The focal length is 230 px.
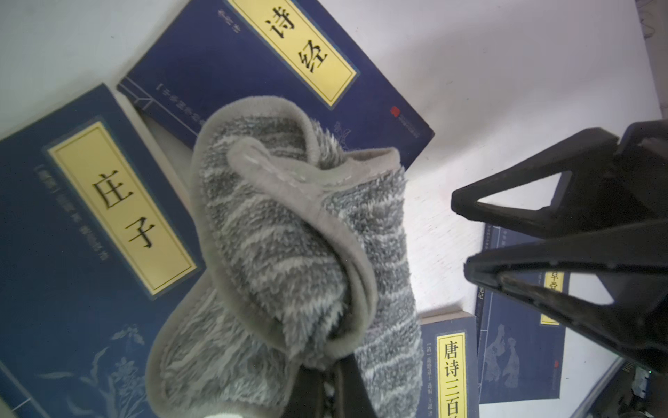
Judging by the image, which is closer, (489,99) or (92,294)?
(92,294)

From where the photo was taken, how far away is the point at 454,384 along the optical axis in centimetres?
21.3

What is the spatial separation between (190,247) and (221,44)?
126mm

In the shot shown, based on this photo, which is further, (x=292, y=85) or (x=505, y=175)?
(x=292, y=85)

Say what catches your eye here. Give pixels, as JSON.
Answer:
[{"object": "bunched grey cloth", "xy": [289, 253]}]

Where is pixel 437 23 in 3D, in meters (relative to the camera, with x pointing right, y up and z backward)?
(0.103, 0.169, -0.229)

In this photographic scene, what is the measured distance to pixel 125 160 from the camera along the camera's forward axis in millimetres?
129

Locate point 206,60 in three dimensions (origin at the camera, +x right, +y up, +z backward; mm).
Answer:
(-84, 91, -155)

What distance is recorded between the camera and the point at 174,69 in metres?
0.151

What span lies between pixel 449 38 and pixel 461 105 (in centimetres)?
6.3

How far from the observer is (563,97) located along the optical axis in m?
0.298

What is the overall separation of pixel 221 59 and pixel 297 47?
53 millimetres

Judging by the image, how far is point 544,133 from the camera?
0.283 meters

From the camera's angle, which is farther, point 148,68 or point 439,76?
point 439,76

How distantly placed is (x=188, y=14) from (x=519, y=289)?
0.799 feet

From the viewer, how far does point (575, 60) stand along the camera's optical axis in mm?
308

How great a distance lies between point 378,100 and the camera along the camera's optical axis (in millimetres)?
180

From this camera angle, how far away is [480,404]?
0.233 metres
